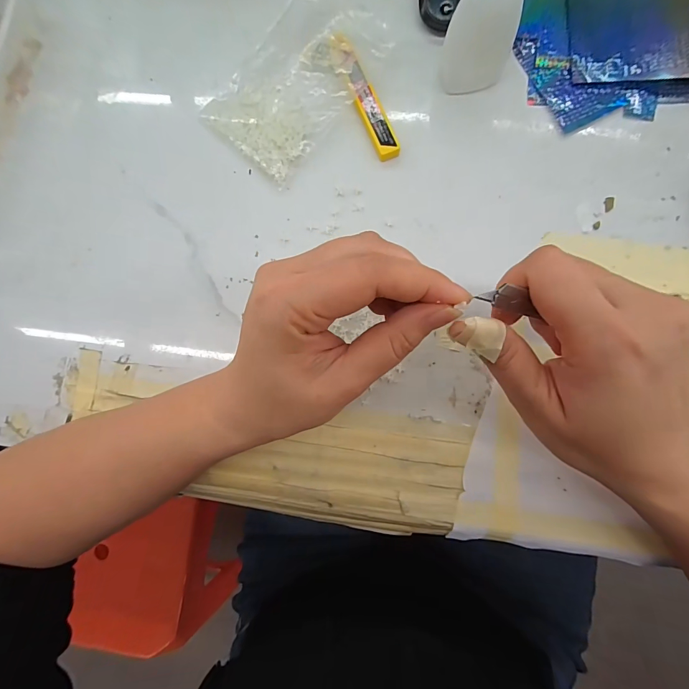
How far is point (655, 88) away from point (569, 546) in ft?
1.02

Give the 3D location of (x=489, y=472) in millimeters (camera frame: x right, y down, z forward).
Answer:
(91, 81, 225)

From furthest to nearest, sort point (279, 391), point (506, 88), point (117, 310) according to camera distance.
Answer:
1. point (117, 310)
2. point (506, 88)
3. point (279, 391)

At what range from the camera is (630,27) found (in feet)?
0.80

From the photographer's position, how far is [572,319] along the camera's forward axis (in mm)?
135

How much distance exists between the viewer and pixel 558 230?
23.7cm

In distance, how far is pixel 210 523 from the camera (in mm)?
567

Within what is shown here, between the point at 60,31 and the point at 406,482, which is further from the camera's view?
the point at 60,31

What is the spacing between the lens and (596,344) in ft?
0.43

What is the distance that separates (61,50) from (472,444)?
45.5 centimetres

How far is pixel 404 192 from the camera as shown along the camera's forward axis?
248 mm

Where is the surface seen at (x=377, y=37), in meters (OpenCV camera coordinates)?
(0.023, -0.210, 0.238)

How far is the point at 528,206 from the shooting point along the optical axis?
0.24 meters

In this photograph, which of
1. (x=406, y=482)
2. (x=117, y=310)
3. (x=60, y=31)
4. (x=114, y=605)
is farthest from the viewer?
(x=114, y=605)

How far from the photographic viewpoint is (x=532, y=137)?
24.4 cm

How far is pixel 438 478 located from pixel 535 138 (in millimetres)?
241

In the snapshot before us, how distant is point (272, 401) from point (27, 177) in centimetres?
32.0

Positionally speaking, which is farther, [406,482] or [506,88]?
[506,88]

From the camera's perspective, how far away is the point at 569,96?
244mm

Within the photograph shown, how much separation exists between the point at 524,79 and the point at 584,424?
0.25 metres

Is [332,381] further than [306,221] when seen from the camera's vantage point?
No

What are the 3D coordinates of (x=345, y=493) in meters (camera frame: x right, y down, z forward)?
(0.001, 0.095, 0.228)

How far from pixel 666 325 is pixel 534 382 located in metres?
0.05
